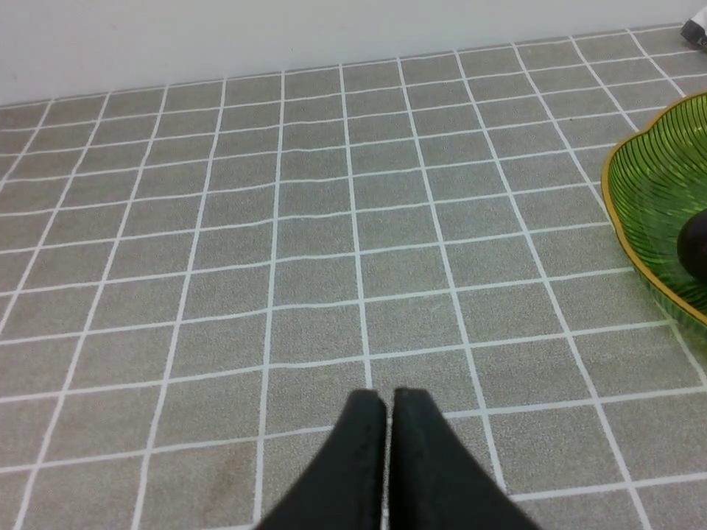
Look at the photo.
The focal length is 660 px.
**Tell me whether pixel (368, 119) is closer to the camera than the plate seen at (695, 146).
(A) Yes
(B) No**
B

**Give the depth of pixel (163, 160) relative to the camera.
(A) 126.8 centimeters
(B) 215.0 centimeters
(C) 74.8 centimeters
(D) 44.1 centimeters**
D

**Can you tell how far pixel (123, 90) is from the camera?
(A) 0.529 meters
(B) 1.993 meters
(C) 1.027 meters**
A

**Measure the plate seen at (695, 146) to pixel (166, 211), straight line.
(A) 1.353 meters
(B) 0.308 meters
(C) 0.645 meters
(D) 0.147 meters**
B

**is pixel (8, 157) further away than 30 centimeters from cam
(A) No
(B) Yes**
B

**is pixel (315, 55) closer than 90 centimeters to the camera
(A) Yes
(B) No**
A

